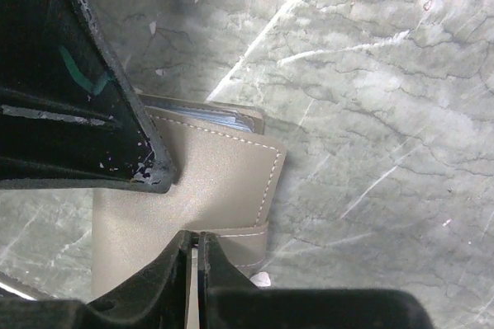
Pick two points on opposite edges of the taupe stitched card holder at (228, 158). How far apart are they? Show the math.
Actual span ≈ 7.9 cm
Opposite edges: (94, 193), (267, 213)
Span in pixels = √((267 − 94)² + (213 − 193)²) = 174 px
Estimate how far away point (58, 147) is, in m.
0.115
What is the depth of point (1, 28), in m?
0.092
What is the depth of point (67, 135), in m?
0.114
